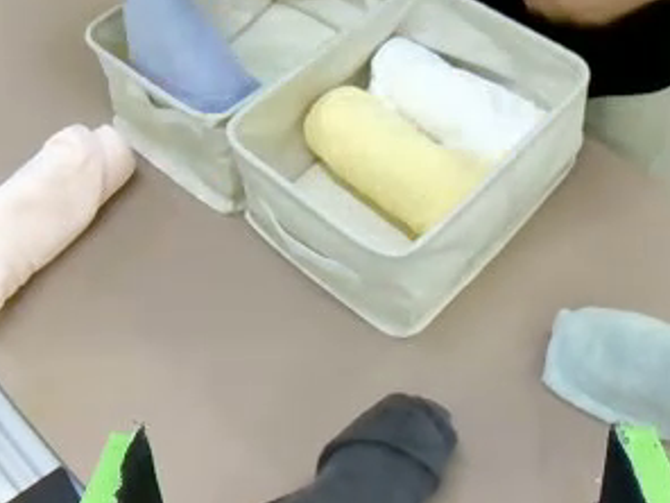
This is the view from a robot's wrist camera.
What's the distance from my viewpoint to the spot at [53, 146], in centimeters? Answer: I'd estimate 79.5 centimeters.
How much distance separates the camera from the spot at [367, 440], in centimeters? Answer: The spot at [367, 440] sits about 60.9 centimeters away.
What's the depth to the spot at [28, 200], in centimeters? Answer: 76.7 centimeters from the camera.
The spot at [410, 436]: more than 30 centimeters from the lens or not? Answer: Yes
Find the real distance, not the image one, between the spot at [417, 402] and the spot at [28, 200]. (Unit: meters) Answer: 0.421 meters
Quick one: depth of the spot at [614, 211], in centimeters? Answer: Close to 78.0 centimeters.
